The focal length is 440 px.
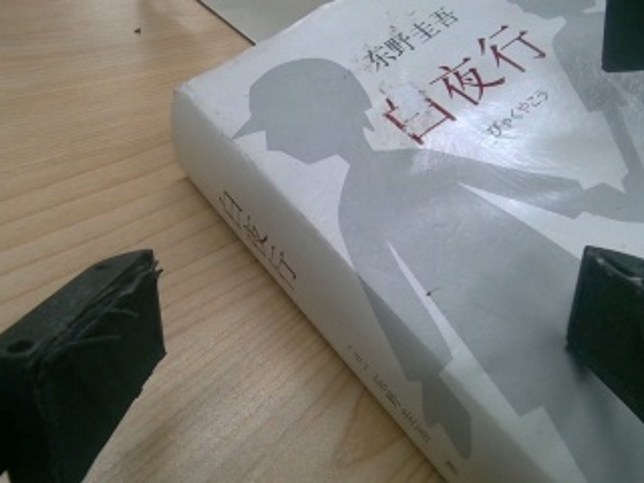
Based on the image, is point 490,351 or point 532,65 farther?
point 532,65

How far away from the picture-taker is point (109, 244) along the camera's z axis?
0.14 m

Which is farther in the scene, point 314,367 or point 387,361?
point 314,367

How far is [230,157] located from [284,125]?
1.9 centimetres

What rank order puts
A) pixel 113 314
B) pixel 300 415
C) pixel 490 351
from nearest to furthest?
pixel 113 314 < pixel 490 351 < pixel 300 415

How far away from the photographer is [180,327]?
0.13 m

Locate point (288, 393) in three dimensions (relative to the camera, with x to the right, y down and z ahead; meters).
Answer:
(-0.009, 0.043, 0.123)

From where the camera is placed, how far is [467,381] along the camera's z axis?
9.4 centimetres

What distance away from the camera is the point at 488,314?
0.10 metres

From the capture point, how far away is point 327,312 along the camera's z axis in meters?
0.12

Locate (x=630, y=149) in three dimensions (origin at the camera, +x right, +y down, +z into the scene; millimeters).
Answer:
(90, -27, 127)

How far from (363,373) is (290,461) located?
0.03 meters

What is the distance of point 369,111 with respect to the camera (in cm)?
13.2

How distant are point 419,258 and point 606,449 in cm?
5.3

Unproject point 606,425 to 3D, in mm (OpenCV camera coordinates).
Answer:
(52, 34, 80)

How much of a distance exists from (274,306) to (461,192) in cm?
6.6

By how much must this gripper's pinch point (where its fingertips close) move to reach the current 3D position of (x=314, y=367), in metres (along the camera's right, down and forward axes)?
(-0.011, 0.031, 0.016)

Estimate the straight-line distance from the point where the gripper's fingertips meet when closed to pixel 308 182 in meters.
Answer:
0.03

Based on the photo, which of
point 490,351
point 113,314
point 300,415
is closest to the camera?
point 113,314

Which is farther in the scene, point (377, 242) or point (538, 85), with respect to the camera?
point (538, 85)

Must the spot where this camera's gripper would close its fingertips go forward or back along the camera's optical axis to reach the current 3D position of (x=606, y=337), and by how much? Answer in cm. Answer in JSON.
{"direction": "back", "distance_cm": 3.6}

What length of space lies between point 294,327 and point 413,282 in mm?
46

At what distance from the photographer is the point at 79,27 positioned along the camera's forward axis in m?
0.22

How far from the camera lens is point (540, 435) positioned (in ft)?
0.29

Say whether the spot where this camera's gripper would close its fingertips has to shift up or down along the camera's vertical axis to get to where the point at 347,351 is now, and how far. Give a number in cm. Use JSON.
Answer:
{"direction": "down", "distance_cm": 2.3}

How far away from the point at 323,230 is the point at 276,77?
2.25 inches

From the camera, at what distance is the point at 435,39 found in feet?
0.47
